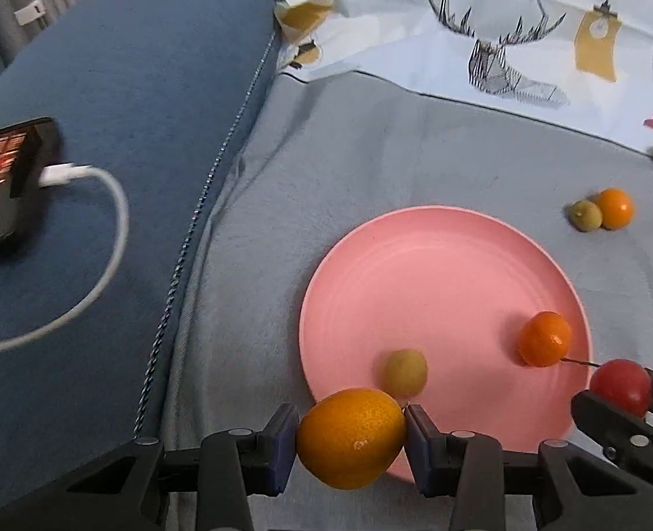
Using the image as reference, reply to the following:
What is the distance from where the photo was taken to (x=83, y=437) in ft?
0.56

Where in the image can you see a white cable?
[100,288]

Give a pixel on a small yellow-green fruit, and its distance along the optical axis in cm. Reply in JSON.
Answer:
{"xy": [407, 372], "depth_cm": 24.9}

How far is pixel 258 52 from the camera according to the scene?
0.40 m

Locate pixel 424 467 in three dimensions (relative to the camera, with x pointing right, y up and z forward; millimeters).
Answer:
(24, -50, 96)

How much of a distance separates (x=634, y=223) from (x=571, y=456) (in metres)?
0.36

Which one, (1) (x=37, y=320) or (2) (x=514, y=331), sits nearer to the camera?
(1) (x=37, y=320)

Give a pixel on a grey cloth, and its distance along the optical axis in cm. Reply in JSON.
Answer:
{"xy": [394, 156], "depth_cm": 37.2}

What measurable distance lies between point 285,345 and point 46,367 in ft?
0.51

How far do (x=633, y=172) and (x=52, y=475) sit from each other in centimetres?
54.7

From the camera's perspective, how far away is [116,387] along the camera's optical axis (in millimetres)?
205

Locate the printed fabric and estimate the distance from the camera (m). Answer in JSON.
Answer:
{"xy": [509, 41], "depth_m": 0.458}

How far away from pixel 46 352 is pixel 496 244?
29.8 centimetres

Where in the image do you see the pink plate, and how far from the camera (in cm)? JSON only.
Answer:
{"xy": [423, 272], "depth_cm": 30.4}

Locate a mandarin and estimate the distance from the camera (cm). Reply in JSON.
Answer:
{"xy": [545, 339], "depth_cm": 24.8}

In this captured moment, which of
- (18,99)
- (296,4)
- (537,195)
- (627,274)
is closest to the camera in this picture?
(18,99)

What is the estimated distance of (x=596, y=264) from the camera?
0.32 metres

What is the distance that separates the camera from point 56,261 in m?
0.17

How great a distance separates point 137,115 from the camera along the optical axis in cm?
23.4

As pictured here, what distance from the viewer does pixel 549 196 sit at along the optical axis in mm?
355

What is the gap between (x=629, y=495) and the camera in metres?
0.06

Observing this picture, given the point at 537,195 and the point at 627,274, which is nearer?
the point at 627,274

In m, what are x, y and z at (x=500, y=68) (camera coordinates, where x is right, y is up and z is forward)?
(0.201, 0.241, 0.444)
